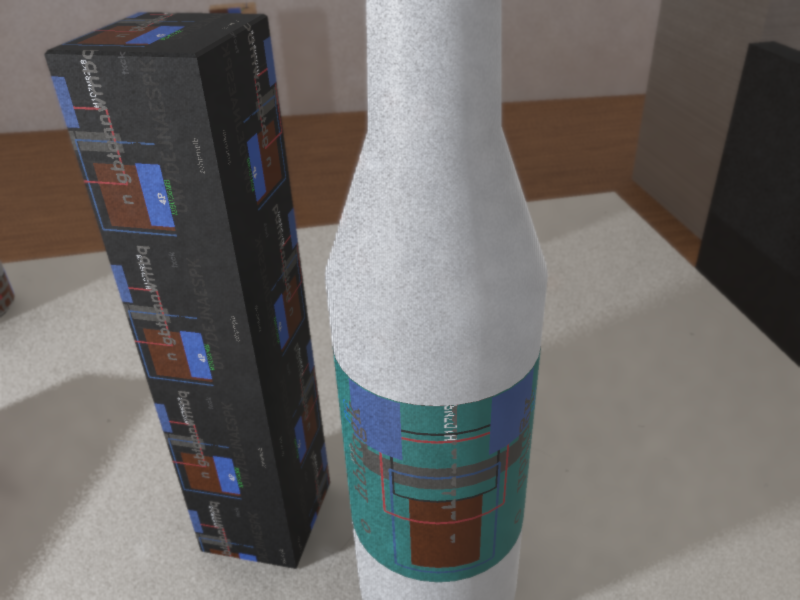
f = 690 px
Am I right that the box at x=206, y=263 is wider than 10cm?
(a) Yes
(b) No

b

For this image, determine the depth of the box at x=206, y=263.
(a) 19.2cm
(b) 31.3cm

a

